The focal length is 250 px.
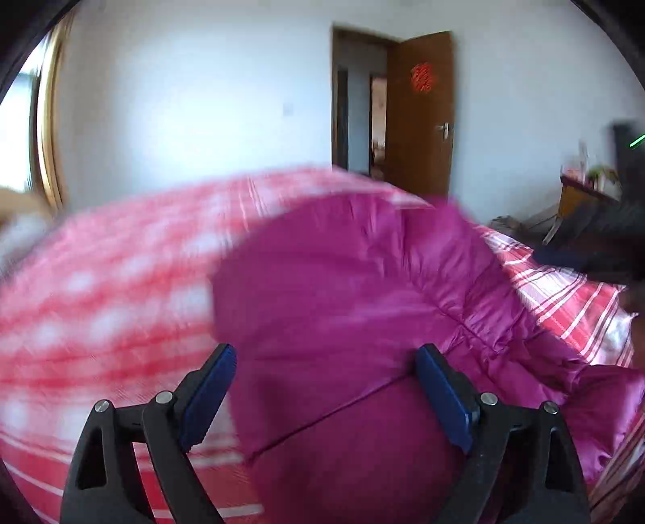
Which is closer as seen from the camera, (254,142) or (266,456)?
(266,456)

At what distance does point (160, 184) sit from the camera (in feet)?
5.492

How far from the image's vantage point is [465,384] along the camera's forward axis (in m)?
0.078

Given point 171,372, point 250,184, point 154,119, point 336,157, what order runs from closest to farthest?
1. point 171,372
2. point 250,184
3. point 154,119
4. point 336,157

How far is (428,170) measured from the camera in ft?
6.991

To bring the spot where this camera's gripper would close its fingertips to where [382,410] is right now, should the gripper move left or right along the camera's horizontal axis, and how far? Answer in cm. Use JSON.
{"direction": "right", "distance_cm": 2.9}

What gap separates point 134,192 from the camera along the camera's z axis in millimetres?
1586

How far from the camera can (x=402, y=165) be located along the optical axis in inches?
95.54

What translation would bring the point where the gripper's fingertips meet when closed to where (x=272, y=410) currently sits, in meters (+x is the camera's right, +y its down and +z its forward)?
(-0.028, 0.036, -0.013)

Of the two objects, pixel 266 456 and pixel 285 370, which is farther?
pixel 285 370

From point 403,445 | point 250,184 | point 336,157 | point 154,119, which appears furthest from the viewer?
point 336,157

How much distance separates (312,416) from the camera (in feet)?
0.366

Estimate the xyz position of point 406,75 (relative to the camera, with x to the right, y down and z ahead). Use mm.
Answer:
(845, -2083, 1831)

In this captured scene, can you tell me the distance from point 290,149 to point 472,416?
7.684 feet

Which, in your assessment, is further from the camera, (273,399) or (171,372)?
(171,372)

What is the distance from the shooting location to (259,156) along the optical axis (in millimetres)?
1955

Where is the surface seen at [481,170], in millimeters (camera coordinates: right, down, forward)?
(1341, -918, 1672)

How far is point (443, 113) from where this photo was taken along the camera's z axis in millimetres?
1683

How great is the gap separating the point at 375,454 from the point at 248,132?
227.5cm

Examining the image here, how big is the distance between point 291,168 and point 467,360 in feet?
4.155

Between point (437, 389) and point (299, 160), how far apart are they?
7.685 feet

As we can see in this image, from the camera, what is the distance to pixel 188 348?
21.0 centimetres

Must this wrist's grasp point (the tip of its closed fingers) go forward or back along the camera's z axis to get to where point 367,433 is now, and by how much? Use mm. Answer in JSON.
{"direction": "back", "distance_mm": 30}

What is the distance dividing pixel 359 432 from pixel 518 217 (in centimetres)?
211.9

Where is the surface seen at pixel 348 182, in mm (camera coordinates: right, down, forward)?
(82, -334, 828)

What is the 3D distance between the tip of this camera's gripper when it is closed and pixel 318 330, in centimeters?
1.9

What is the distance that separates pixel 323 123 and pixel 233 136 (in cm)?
84.1
